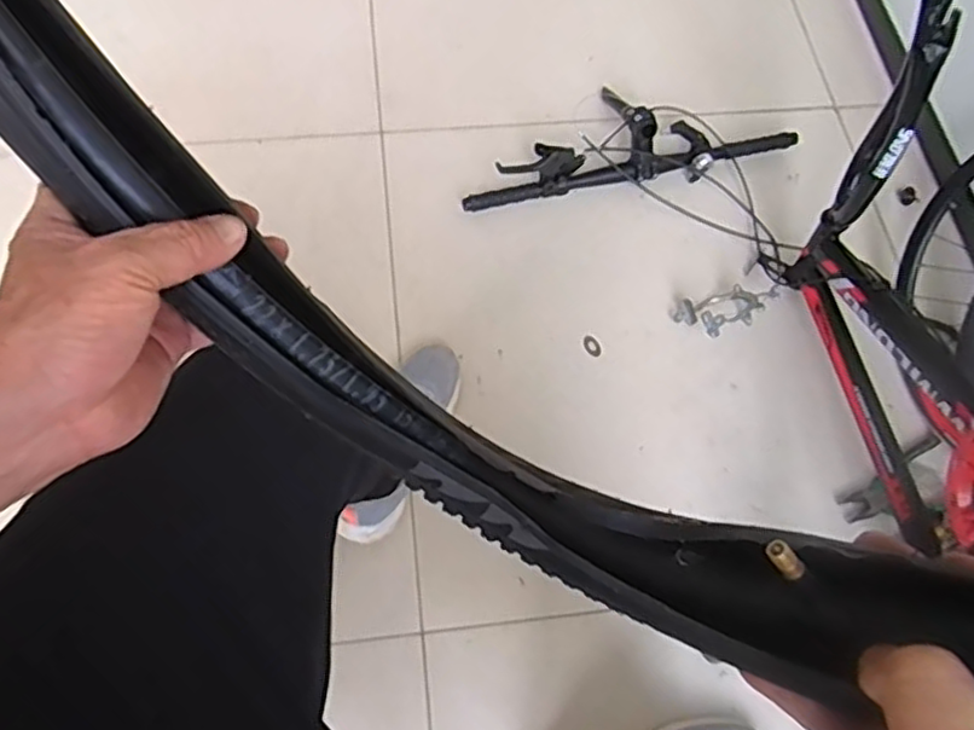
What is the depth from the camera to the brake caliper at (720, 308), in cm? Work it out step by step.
Opposite edges: (669, 314), (782, 290)
Physical size across the line of sight ~ 16.6 cm
Size in pixels = sqrt((782 - 669)**2 + (314 - 290)**2) = 116 px
Focal length ~ 770 px
Depth = focal length * physical size / size in pixels = 770 * 16.6 / 116 = 110.2 cm
